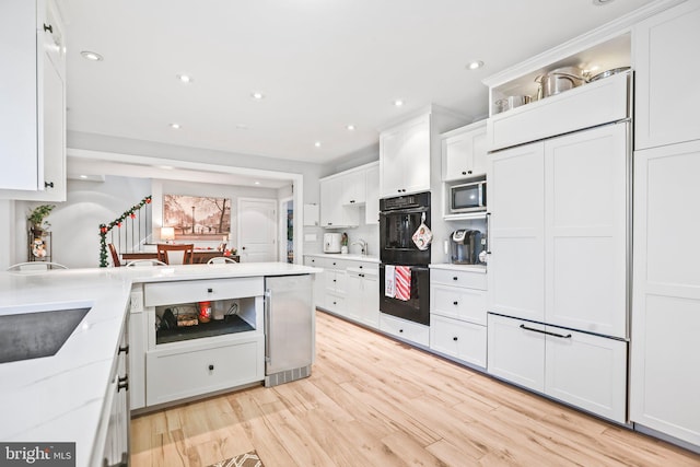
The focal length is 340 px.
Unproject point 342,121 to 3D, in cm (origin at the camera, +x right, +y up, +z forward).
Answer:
(-8, 127, 385)

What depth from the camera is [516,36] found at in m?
2.24

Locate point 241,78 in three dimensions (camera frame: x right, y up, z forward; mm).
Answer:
(-902, 1288, 2805)

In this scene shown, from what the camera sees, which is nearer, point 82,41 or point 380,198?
point 82,41

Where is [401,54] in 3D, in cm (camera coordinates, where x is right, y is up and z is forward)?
(38, 130, 245)

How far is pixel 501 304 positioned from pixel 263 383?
77.9 inches

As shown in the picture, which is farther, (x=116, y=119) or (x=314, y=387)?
(x=116, y=119)

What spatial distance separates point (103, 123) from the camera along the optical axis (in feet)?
12.4

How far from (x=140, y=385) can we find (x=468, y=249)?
292 centimetres

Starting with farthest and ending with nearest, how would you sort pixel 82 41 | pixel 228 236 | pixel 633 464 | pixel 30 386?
pixel 228 236 > pixel 82 41 > pixel 633 464 > pixel 30 386

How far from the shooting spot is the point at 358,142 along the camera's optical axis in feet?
15.4

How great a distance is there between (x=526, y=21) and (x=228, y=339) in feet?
9.49

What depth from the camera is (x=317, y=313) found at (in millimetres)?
5227

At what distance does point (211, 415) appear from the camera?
221 centimetres

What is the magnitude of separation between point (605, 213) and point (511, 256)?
684mm

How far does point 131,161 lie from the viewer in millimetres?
4320

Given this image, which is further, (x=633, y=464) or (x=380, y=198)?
(x=380, y=198)

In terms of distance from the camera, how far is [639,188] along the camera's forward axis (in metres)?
1.95

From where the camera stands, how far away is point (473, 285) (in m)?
2.92

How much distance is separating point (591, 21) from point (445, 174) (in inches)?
63.5

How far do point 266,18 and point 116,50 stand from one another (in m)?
1.18

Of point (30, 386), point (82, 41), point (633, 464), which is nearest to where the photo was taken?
point (30, 386)

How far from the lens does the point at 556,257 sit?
2324mm
